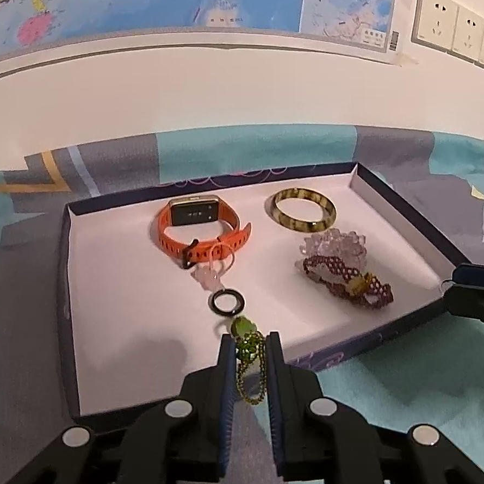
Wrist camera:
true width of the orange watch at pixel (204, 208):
7 cm
